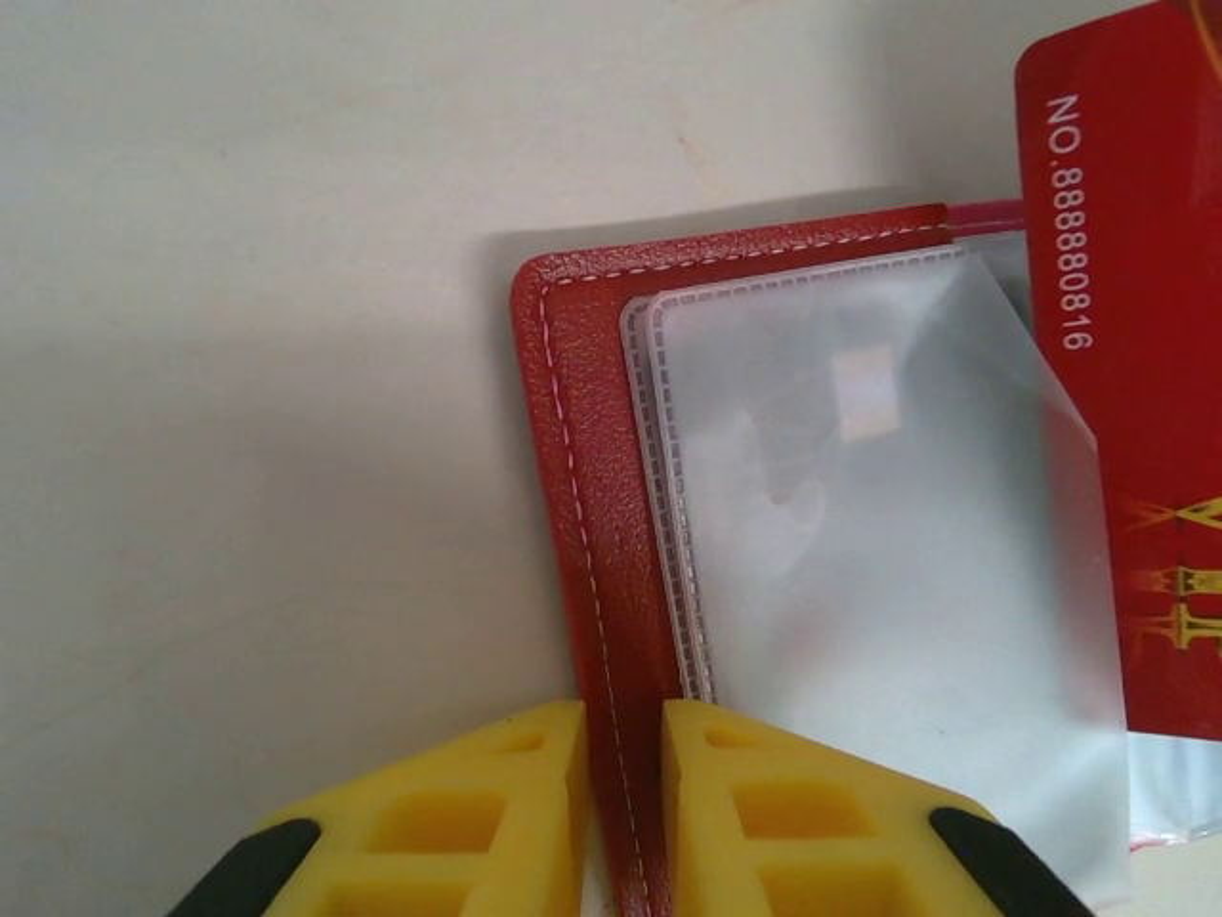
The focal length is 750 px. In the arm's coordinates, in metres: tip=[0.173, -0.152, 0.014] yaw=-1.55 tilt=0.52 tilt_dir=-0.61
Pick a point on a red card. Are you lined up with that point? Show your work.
Red card: at (1121, 90)
Where the gripper would land: (624, 736)
Error right in the picture ≈ 0.042 m
Error up in the picture ≈ 0.071 m
Picture right, in the arm's axes = (cos(yaw), sin(yaw)) = (cos(-1.55), sin(-1.55)) = (0.021, -1.000)
Picture up, in the arm's axes = (-sin(yaw), cos(yaw)) = (1.000, 0.021)
Move = error right · picture right + error up · picture up = 0.042 · (0.021, -1.000) + 0.071 · (1.000, 0.021) = (0.072, -0.041) m
Target = tip + move = (0.173, -0.152) + (0.072, -0.041) = (0.245, -0.193) m
Length of the move = √(0.072² + (-0.041)²) = 0.083 m
Lined up (within 0.02 m)? 0.083 ≥ 0.02, so no
